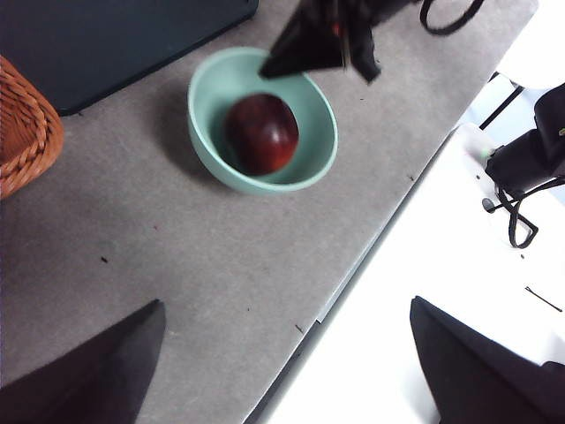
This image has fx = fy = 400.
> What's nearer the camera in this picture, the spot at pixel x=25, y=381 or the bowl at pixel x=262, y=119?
spot at pixel x=25, y=381
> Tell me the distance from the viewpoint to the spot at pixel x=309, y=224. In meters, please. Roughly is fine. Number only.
0.37
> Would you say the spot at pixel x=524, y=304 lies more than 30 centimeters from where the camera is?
Yep.
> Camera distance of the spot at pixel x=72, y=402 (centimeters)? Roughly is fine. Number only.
8
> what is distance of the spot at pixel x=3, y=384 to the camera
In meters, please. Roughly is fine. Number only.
0.24
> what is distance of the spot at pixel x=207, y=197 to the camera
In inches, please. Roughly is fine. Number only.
13
